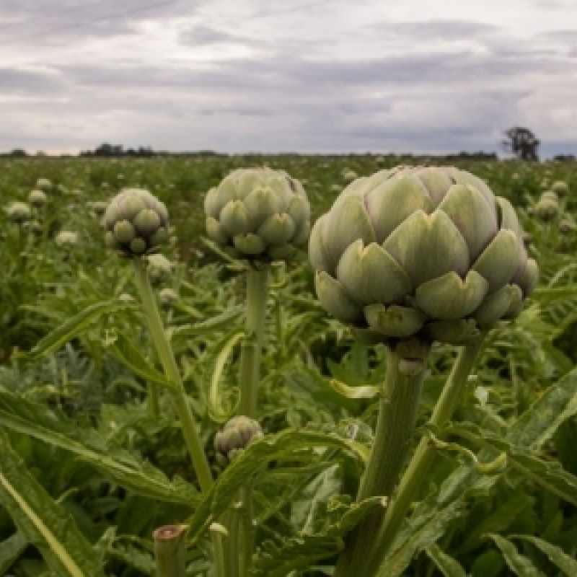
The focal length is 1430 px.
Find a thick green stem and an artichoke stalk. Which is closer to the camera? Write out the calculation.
Thick green stem: at (174, 378), depth ≈ 101.1 cm
Artichoke stalk: at (137, 242), depth ≈ 112.5 cm
Comparison: 101.1 < 112.5
Closer to the camera: thick green stem
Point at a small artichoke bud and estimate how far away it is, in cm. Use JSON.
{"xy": [135, 223], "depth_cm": 113.1}
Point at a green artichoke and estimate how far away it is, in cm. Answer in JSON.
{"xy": [421, 255], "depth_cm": 72.1}
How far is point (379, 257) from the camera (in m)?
0.721
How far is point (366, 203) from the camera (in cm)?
73.3
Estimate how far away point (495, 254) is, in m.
0.729
